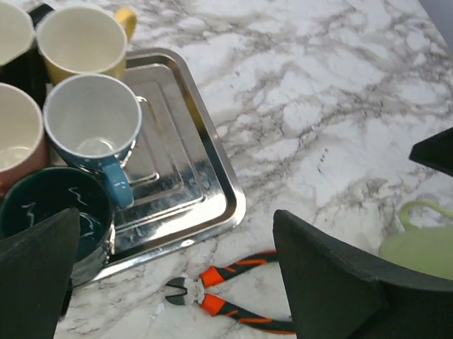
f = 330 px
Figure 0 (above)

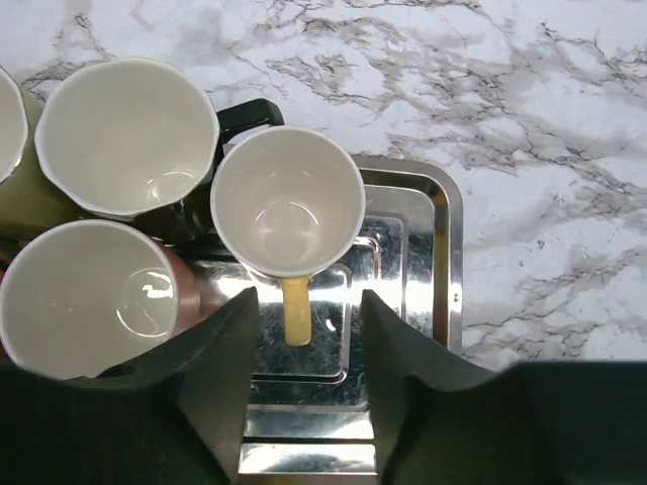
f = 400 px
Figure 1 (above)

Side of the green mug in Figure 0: right.
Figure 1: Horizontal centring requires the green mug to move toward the right.
